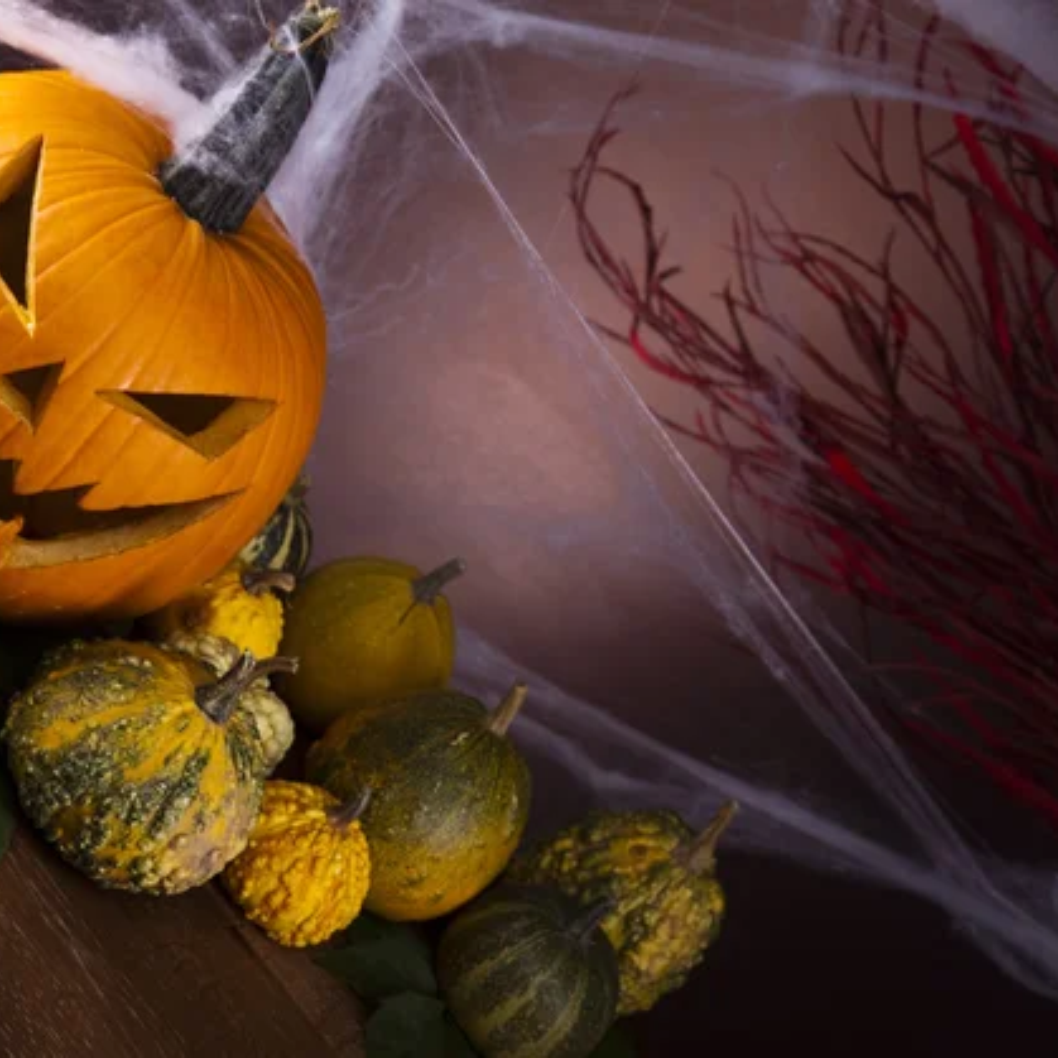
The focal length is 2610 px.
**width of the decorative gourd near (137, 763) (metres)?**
Around 0.11 metres.

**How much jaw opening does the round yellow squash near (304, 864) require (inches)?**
Around 2 inches.

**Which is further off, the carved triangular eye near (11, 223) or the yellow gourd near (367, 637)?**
The yellow gourd.

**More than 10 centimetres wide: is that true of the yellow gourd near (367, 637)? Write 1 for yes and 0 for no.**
0

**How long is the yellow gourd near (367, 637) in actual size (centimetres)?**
Around 11 centimetres.

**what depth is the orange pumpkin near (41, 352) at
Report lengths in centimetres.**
Around 108 centimetres.

